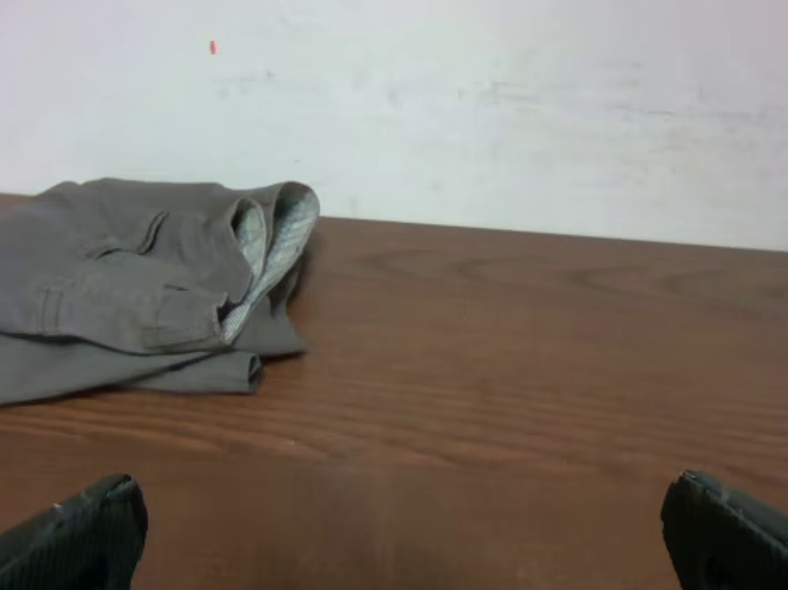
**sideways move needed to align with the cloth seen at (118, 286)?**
left by 187 millimetres

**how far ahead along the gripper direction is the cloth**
254 millimetres

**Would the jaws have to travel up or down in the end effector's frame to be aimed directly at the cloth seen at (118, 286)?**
down

